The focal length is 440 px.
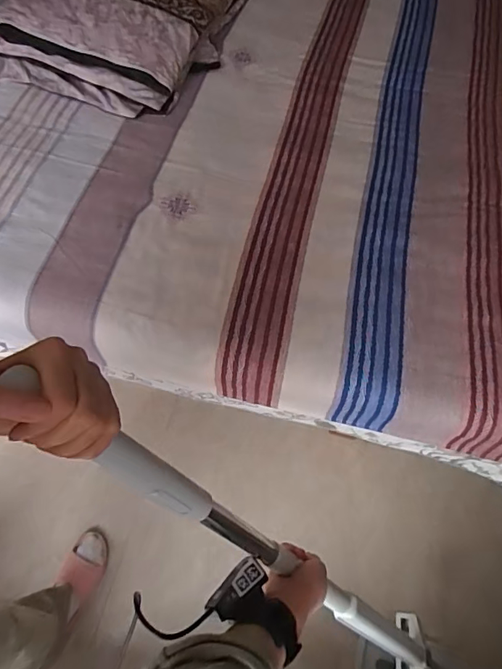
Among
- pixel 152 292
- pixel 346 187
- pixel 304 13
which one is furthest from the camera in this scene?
pixel 304 13

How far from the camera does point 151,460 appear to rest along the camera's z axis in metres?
0.399

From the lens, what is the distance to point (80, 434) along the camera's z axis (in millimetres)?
322

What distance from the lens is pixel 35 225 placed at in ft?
3.187

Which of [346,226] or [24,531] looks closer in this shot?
[346,226]

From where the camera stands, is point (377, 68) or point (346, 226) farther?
point (377, 68)

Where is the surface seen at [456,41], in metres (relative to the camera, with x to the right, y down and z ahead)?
(0.649, -0.924, 1.278)

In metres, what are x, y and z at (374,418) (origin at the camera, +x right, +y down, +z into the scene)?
(0.251, 0.166, 0.911)

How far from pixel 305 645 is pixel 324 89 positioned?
58.66 inches

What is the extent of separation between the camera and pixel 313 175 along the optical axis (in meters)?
1.055

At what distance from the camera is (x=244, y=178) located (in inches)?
41.36

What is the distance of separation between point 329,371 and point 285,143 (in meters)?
0.609

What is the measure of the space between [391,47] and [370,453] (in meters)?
1.240

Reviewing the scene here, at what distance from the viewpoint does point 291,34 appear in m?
1.261

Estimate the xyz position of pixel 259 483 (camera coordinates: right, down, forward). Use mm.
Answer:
(31, 439, 1384)

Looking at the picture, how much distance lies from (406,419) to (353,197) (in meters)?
0.518

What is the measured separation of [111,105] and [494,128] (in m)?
1.038

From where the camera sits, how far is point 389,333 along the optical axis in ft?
2.938

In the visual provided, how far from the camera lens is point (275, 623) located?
1.620ft

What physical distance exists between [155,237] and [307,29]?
2.864 ft

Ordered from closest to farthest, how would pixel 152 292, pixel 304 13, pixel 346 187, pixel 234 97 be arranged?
pixel 152 292 → pixel 346 187 → pixel 234 97 → pixel 304 13

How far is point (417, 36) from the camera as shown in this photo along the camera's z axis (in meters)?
1.340

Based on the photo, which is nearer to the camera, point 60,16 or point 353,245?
point 353,245
